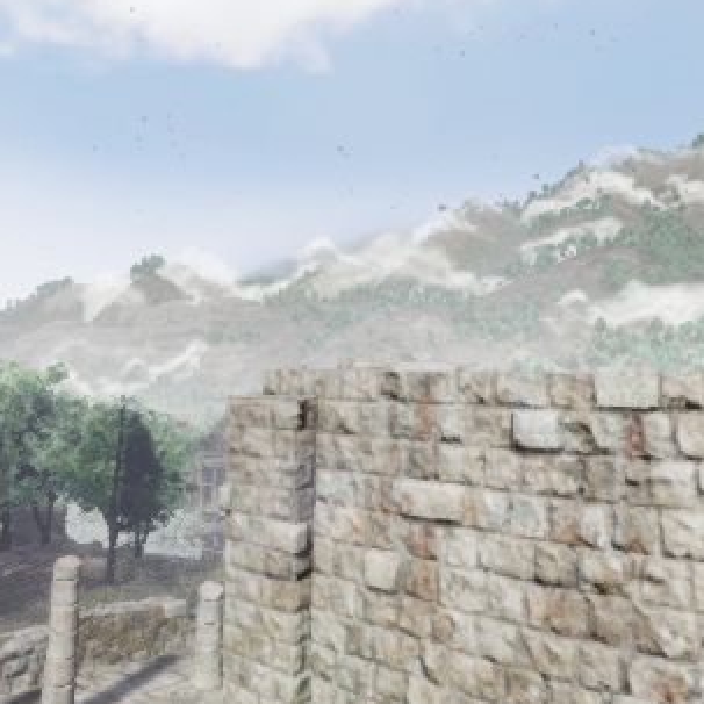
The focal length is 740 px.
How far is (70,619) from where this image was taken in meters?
14.3

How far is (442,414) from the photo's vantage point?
7956 millimetres

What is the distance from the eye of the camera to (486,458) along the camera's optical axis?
7.60 meters

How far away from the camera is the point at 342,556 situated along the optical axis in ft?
28.4

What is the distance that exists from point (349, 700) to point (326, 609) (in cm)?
102

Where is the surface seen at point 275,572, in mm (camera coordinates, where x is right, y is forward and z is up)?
(-941, 8876, -2699)

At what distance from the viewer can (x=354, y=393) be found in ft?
28.5

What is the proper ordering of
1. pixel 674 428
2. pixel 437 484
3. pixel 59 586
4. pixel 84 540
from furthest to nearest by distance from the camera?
pixel 84 540 > pixel 59 586 > pixel 437 484 > pixel 674 428

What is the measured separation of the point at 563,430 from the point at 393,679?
11.1 feet

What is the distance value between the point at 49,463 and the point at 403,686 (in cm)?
2906

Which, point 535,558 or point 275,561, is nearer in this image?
point 535,558

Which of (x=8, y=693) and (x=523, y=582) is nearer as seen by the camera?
(x=523, y=582)

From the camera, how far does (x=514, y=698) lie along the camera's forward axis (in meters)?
7.21

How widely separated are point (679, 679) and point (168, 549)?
61.5 metres

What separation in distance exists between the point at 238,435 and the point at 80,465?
26905 millimetres

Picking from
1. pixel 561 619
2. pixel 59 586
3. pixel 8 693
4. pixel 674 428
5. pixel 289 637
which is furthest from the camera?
pixel 8 693

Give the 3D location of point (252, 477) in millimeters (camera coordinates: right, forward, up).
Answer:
(-1265, 9194, -1608)

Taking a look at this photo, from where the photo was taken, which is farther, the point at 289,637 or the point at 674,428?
the point at 289,637

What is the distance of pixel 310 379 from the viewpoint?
9.12 meters

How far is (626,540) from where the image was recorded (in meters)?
6.68

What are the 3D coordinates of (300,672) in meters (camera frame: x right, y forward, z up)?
(-0.63, 8.76, -3.85)

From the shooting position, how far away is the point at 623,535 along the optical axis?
22.0 feet

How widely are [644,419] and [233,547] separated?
17.3 feet
